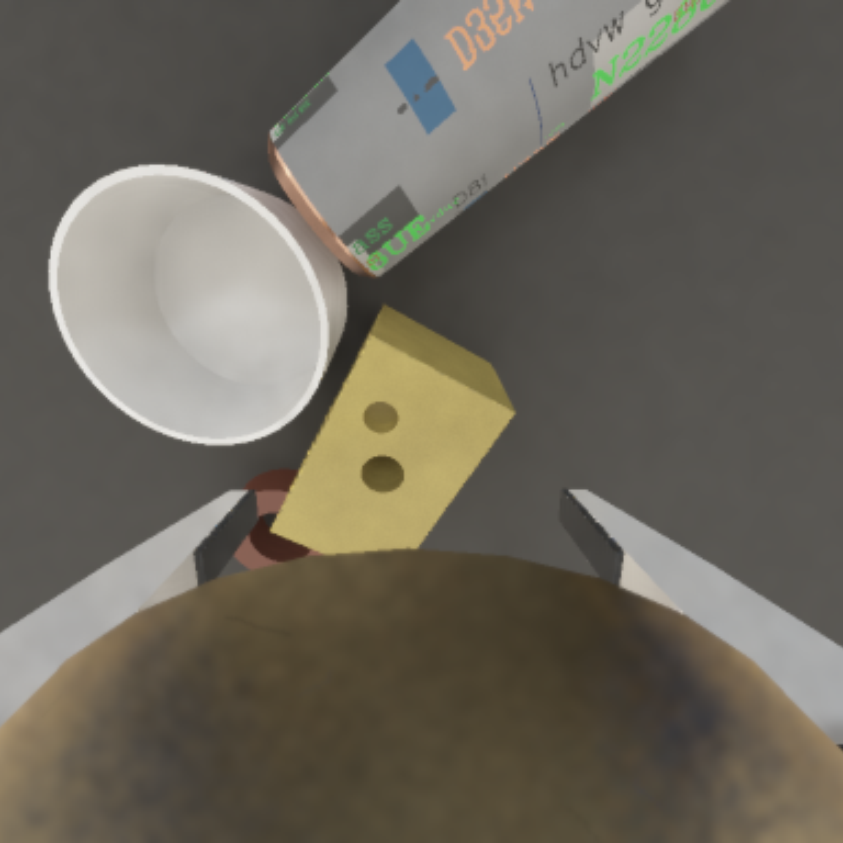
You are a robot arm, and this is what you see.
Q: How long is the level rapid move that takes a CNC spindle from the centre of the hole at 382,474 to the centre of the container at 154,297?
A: 7.9 cm
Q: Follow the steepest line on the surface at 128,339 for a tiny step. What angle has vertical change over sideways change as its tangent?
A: 87 degrees
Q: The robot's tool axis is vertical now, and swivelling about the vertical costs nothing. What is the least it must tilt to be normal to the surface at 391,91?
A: 17 degrees
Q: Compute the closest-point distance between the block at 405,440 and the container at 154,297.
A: 0.8 cm
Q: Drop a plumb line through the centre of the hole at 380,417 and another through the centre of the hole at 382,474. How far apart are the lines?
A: 2.2 cm
